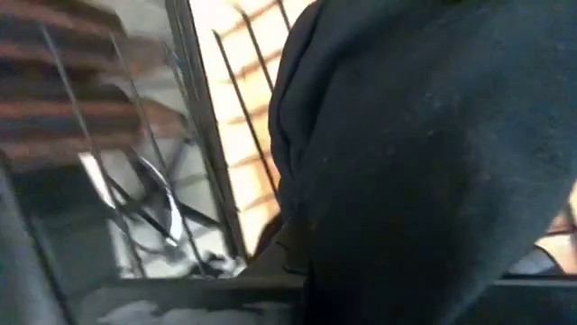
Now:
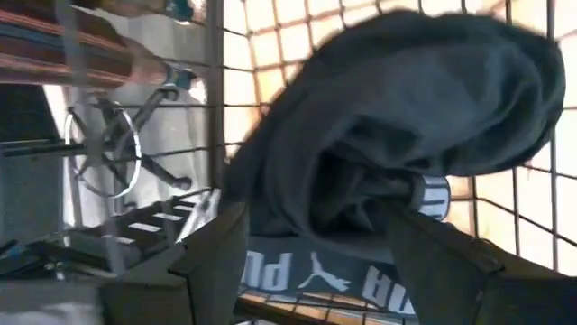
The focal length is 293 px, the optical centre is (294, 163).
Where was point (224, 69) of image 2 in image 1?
[217, 124]
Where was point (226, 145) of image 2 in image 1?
[238, 213]
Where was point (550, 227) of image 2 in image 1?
out of view
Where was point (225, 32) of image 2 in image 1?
[208, 84]
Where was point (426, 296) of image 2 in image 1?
on the gripper
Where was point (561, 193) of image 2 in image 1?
out of view
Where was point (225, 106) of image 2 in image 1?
[227, 166]
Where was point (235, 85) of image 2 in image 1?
[232, 140]
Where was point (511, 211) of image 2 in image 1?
out of view
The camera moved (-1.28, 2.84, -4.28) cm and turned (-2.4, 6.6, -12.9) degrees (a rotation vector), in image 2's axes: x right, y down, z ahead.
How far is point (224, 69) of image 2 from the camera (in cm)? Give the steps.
Same point in image 1: (217, 124)
Lens distortion: small
With the camera's turn undone = (217, 124) rotated by (2.4, -6.6, 12.9) degrees = (192, 89)
Parallax in x = 192 - 224 = -32 px
Pixels from centre = 192 - 294 = -102 px
Depth = (focal length × move right - pixels from centre × move ahead) / parallax = (293 × (-1.28) - (-102) × (-4.28)) / (-32) = (-375.04 - 436.56) / (-32) = -811.6 / (-32) = 25.4 cm
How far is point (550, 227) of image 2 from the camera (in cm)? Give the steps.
Same point in image 1: out of view, so can't triangulate
Depth by eye ≈ 18.4 cm
